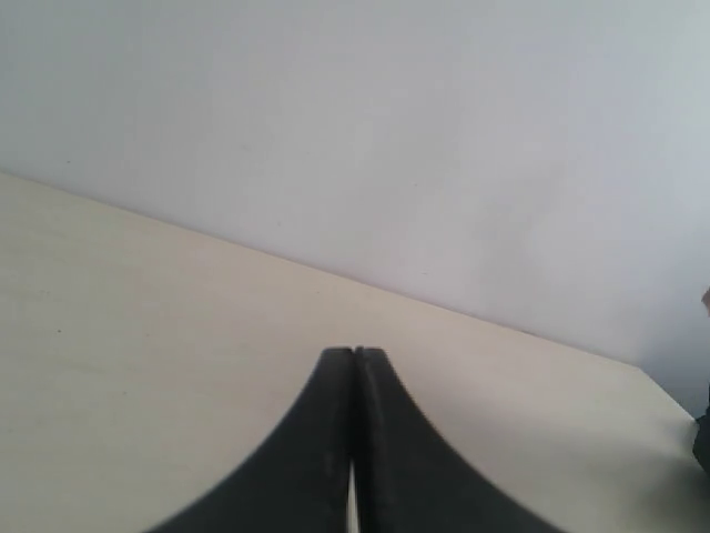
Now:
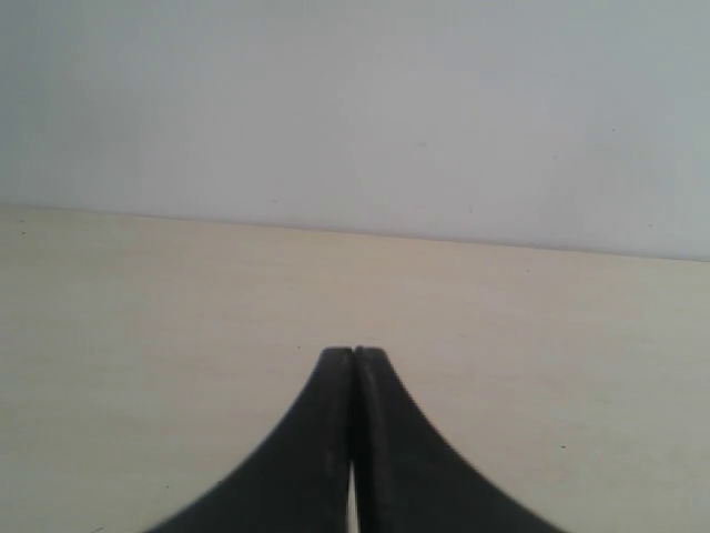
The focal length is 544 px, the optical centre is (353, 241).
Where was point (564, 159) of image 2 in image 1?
[370, 198]
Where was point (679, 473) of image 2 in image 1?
hidden
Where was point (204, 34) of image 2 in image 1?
out of view
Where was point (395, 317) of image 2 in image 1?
[178, 315]
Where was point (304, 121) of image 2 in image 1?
[125, 86]
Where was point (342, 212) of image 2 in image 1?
[145, 193]
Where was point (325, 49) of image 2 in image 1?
[167, 20]
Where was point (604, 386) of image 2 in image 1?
hidden
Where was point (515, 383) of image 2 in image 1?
[281, 399]
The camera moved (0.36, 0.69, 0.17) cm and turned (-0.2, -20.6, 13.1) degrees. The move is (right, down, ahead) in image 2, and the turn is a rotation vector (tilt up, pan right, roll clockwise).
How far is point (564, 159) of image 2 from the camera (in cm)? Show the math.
In image 1: (370, 198)
Lens distortion: small
With the camera's turn undone = (370, 198) rotated by (0.2, 20.6, -13.1) degrees = (564, 166)
Parallax in y = 166 - 159 = 7 px, too small to triangulate
Depth ≈ 69.0 cm
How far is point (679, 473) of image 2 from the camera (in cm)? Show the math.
In image 1: hidden, so can't triangulate
Depth ≈ 39.9 cm
